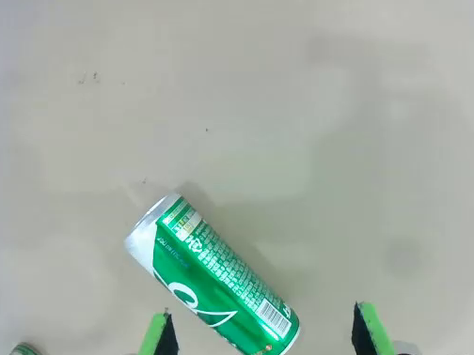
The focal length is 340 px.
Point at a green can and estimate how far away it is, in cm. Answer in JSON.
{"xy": [172, 241], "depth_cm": 19.7}
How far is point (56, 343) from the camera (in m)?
0.295
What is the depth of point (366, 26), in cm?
19.7
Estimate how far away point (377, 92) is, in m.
0.213
